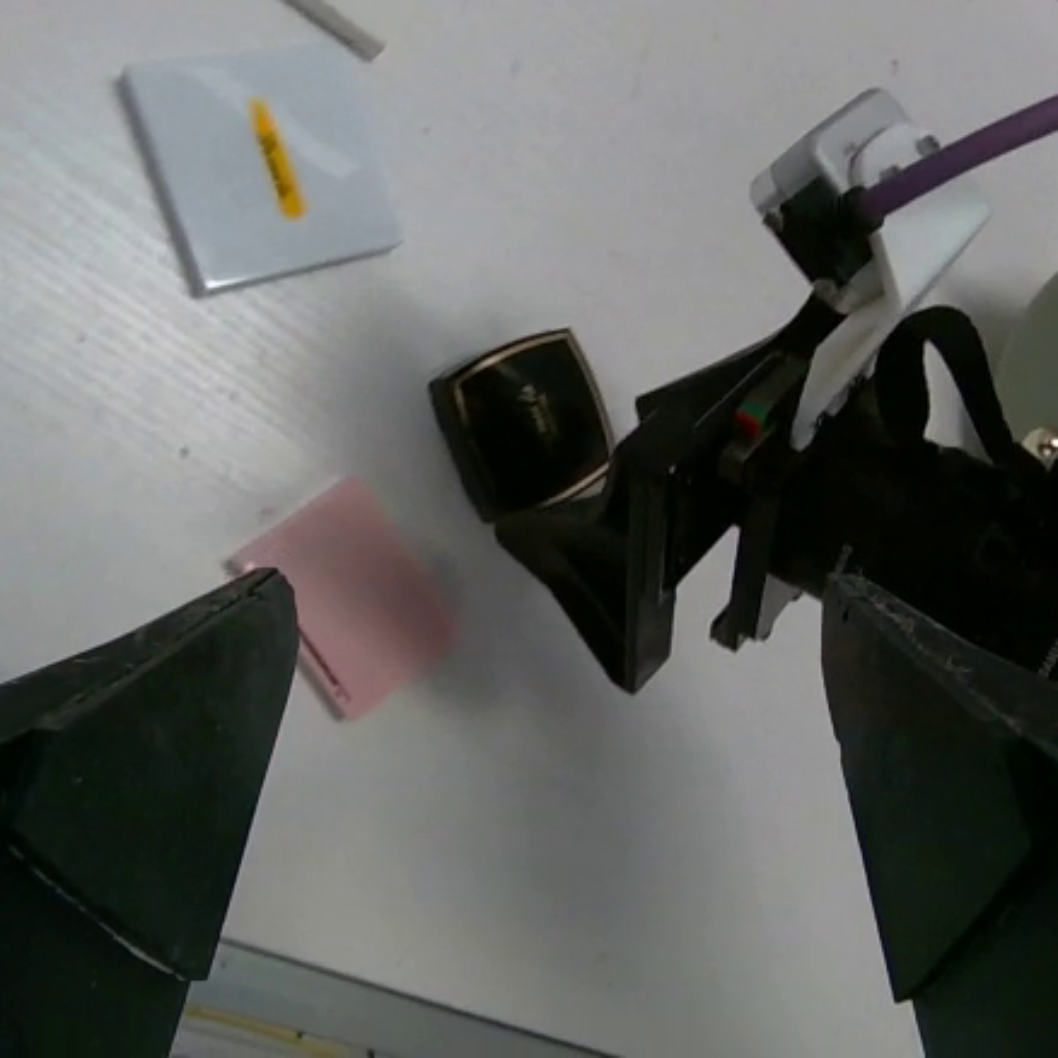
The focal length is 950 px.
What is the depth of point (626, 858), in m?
0.418
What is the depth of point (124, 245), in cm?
30.8
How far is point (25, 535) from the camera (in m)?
0.291
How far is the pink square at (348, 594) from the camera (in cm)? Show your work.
True size ~ 7.3 cm
Edge pixels: (293, 518), (409, 678)
Apparent size = sqrt((409 - 293)**2 + (678 - 518)**2) = 198 px
Depth = focal length * true size / apparent size = 950 * 7.3 / 198 = 35.0 cm
